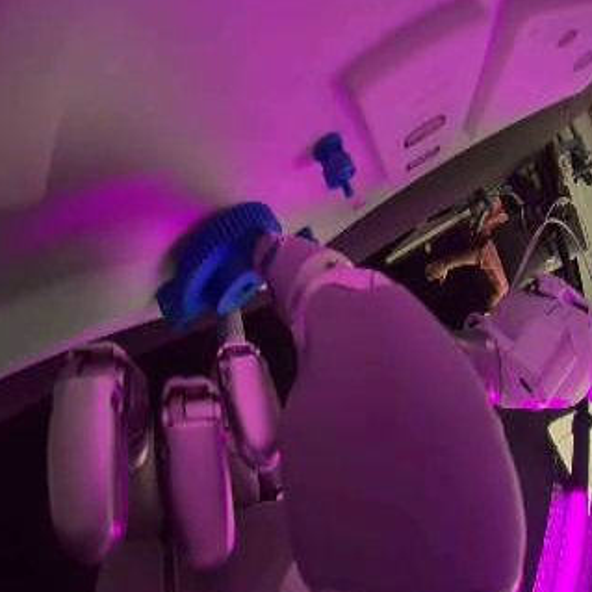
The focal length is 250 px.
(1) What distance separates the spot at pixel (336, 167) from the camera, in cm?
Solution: Roughly 10.0 centimetres from the viewpoint.
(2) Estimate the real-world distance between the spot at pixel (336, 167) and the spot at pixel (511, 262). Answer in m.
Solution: Somewhere around 1.594 metres.
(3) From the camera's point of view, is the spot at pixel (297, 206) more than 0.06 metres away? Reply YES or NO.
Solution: YES
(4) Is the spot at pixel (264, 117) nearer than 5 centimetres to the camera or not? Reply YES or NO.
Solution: NO
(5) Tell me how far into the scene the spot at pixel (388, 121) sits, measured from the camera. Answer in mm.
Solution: About 93 millimetres from the camera.
